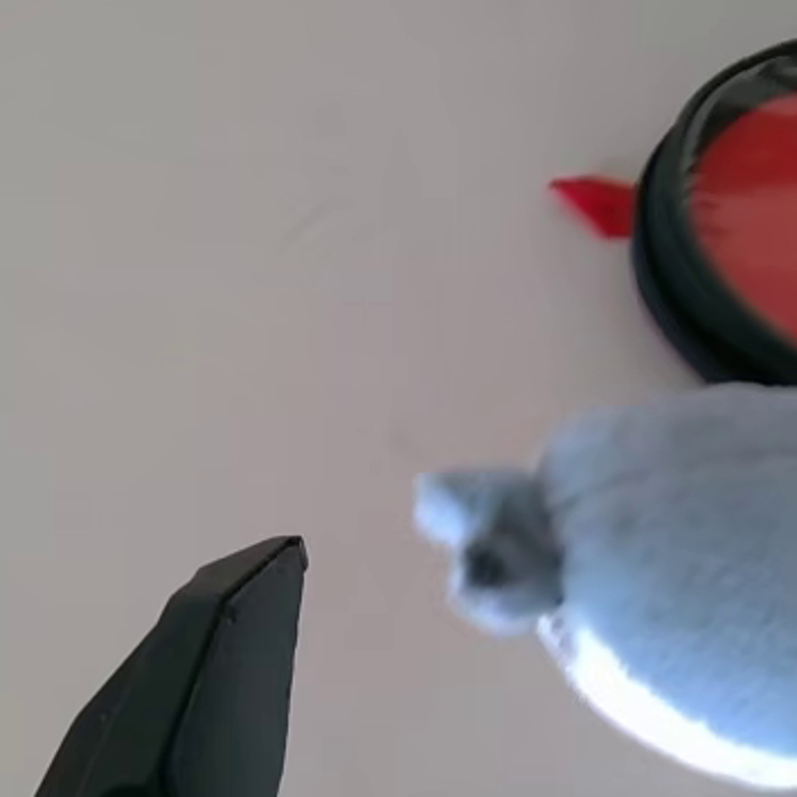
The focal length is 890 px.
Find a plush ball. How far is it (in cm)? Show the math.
Pixel: (651, 554)
Edge pixels: (603, 711), (744, 385)
Size in pixels = sqrt((744 - 603)^2 + (711 - 385)^2) = 355 px
Physical size: about 6.5 cm
Depth = focal length * physical size / size in pixels = 890 * 6.5 / 355 = 16.3 cm
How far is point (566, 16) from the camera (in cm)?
35.4
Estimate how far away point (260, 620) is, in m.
0.10
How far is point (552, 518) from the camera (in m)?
0.16
